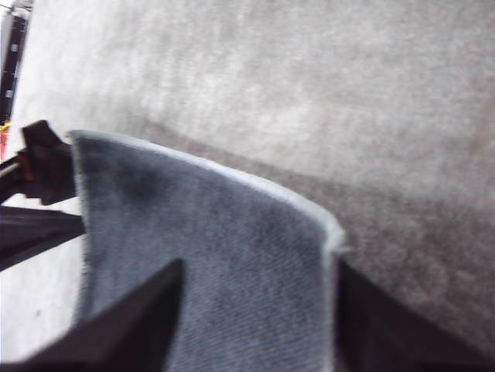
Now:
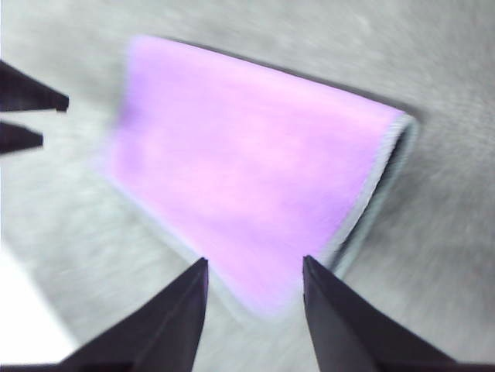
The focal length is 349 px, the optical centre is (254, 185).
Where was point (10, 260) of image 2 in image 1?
out of view
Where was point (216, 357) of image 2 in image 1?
out of view
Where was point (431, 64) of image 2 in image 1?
out of view
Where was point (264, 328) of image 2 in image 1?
out of view
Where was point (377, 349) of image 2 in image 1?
on the gripper
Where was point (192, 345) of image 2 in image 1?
on the gripper
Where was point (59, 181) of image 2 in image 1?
out of view
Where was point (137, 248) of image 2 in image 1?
out of view
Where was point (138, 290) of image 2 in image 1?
out of view
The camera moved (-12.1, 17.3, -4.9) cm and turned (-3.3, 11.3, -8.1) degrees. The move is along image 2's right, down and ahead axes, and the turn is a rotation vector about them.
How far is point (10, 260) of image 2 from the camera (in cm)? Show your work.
Same point in image 1: out of view, so can't triangulate
Depth by eye ≈ 40.6 cm
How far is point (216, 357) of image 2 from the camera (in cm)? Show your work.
Same point in image 1: out of view, so can't triangulate
Depth by eye ≈ 22.7 cm
